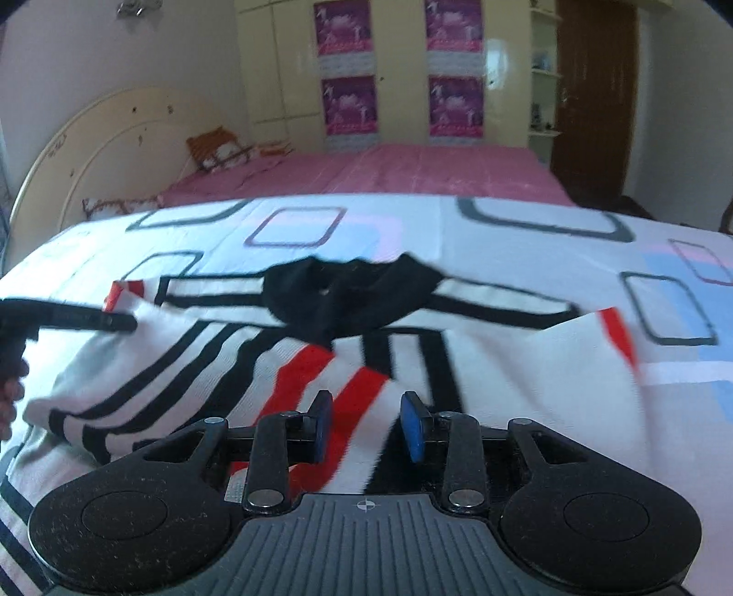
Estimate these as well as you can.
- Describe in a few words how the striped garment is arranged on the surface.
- Loosely spread out and rumpled
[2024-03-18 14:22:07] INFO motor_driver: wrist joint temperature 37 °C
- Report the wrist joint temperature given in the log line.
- The wrist joint temperature is 37 °C.
- What's the z-distance of the surface at [360, 107] from the camera (inches)?
- 81.3 inches.
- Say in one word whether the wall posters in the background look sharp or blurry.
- Blurry
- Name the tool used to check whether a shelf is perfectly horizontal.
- A spirit level
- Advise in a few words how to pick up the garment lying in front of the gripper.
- Pinch the fabric gently and lift slowly
- Give an estimate of the distance between the surface at [245, 61] and the striped shirt located at [228, 358]. I need it in inches.
- 102.7 inches.
